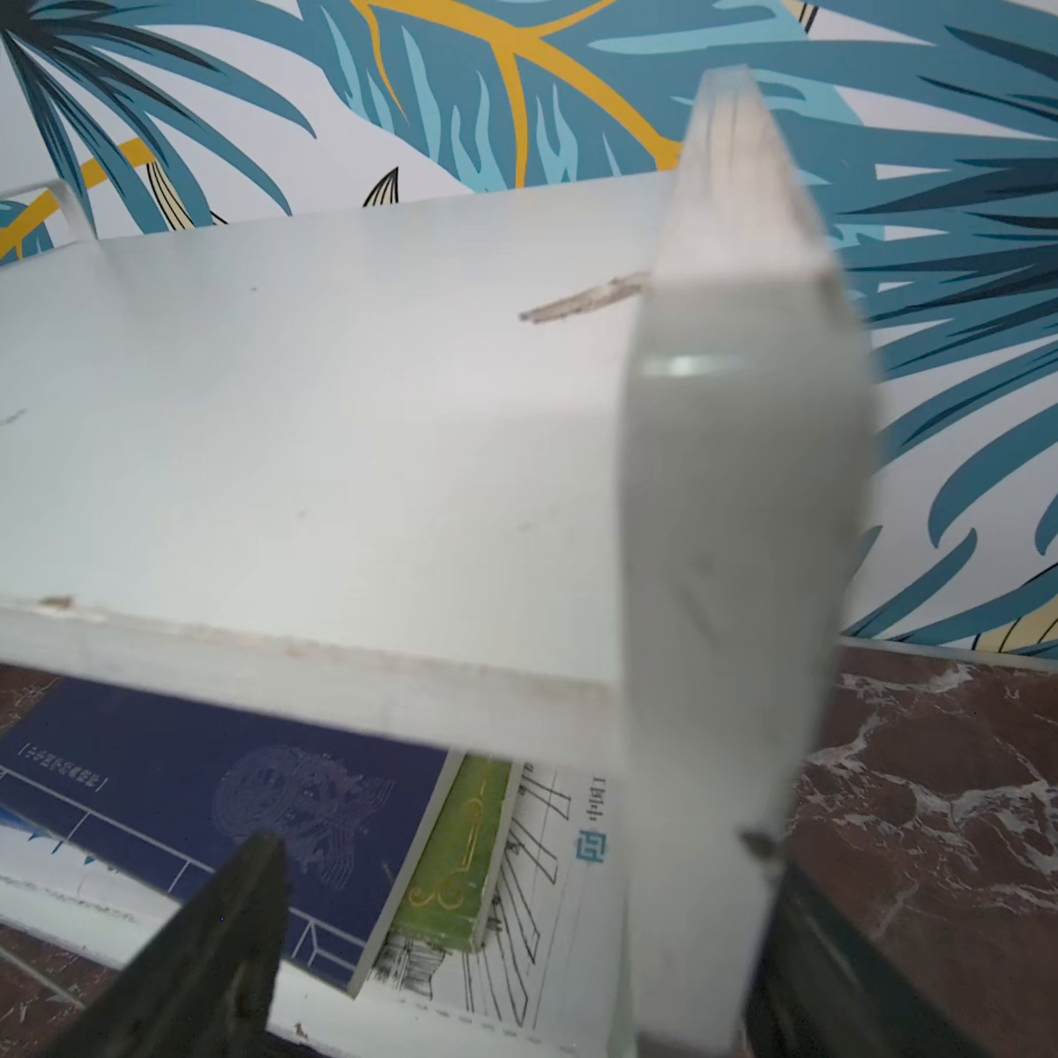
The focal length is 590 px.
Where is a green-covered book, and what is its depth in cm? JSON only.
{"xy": [443, 909], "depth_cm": 17.7}
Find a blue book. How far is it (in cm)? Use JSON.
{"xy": [149, 777], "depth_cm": 21.5}
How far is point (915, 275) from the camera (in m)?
0.348
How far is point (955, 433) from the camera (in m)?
0.389
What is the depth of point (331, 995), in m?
0.173
